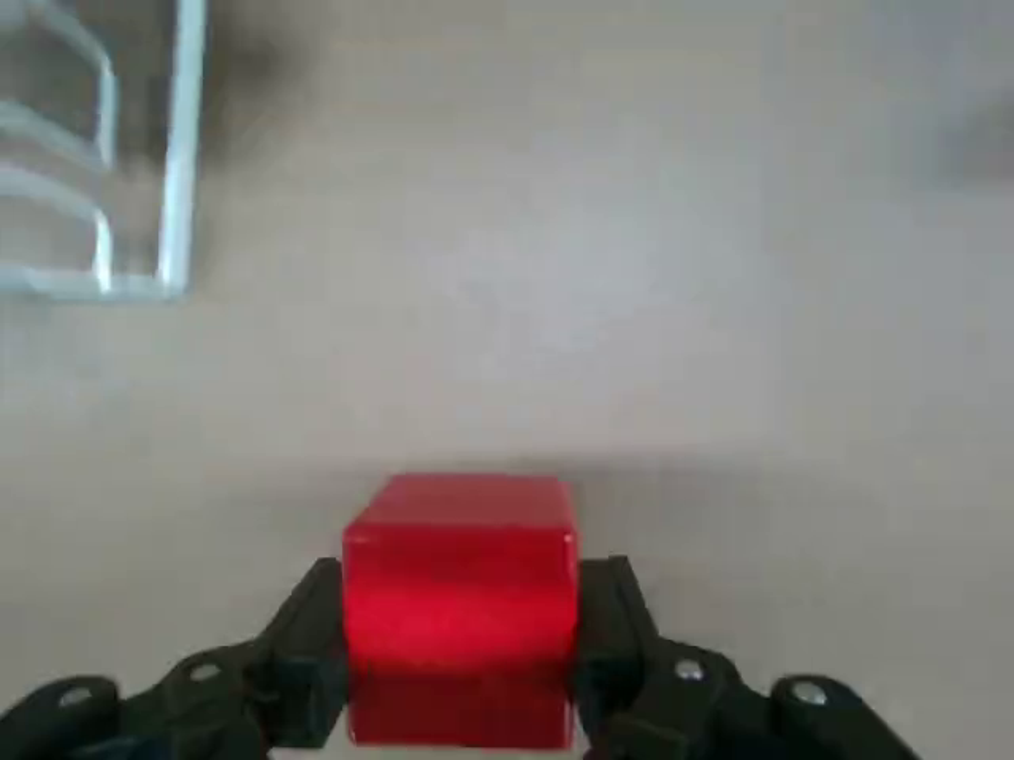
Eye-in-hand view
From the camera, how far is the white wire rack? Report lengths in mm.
256 mm
